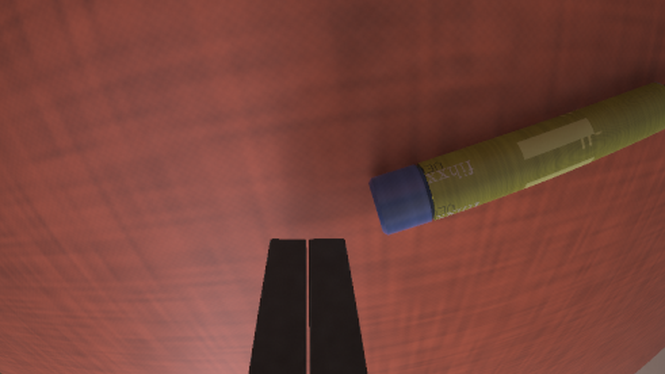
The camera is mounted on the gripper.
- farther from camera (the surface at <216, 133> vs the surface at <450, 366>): the surface at <450, 366>
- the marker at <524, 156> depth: 8 cm
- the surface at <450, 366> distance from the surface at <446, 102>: 17 cm
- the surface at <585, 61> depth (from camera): 8 cm
